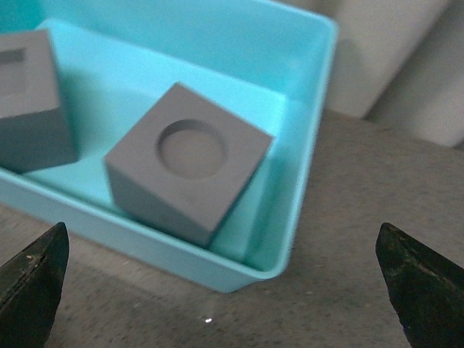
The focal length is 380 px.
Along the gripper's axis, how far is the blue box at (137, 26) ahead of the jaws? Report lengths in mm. 336 millimeters
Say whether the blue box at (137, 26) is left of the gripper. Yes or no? yes
